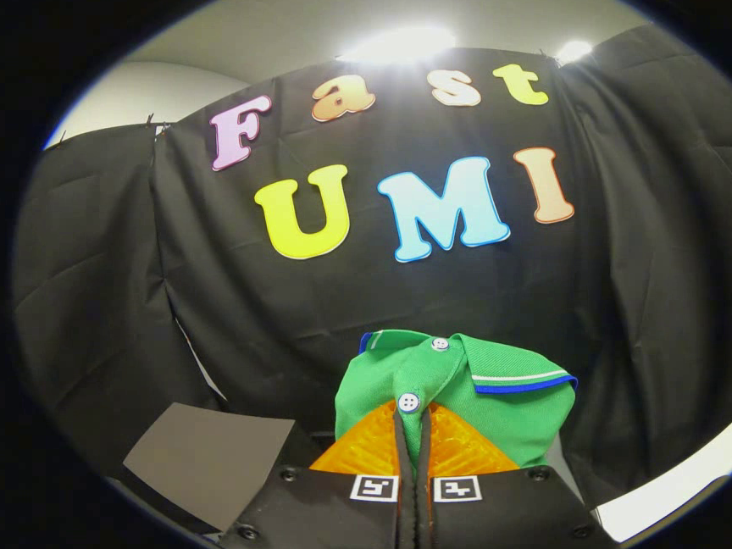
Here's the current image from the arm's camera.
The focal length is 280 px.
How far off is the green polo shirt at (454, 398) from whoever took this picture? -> Around 11.9 centimeters.
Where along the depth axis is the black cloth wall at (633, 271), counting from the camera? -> Around 56.5 centimeters.
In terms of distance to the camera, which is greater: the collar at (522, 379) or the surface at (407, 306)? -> The surface at (407, 306).
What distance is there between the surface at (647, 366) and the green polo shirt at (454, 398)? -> Around 96.2 centimeters.
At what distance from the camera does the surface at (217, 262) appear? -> Around 89.8 centimeters.
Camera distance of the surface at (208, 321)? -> Around 91.3 centimeters.
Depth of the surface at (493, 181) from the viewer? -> Around 76.8 centimeters.
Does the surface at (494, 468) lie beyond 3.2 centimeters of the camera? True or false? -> True.
